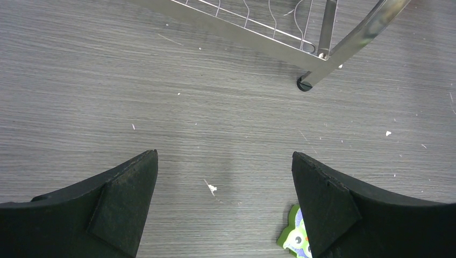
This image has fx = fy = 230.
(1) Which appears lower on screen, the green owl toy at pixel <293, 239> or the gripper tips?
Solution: the green owl toy at pixel <293, 239>
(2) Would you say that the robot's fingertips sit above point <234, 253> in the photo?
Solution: yes
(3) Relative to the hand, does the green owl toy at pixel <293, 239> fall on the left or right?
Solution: right
